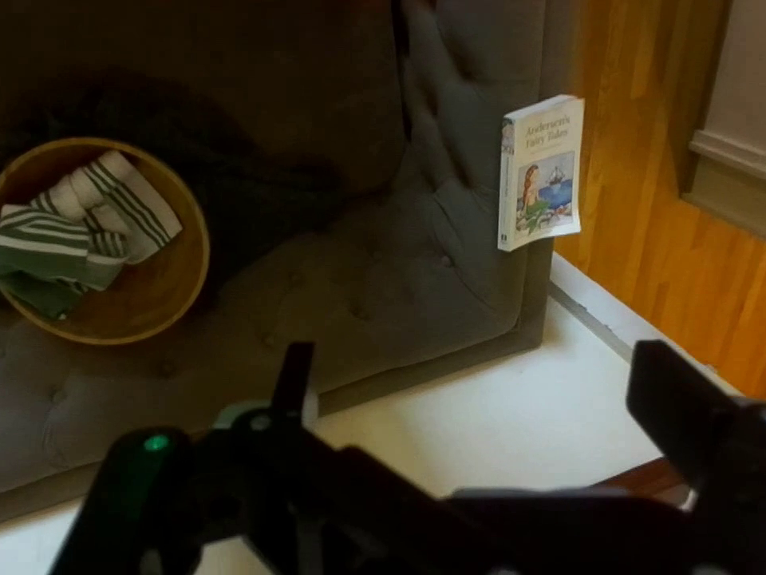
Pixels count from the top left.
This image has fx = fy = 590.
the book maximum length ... 0.21 m
